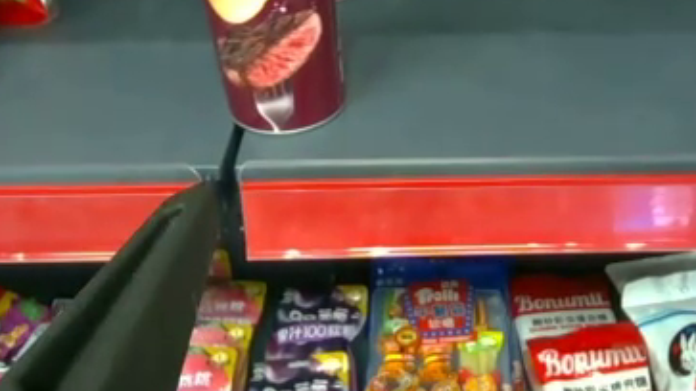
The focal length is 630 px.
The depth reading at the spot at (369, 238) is 31 cm.
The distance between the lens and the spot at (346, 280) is 78 cm.
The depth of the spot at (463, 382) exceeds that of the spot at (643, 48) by 25 cm.
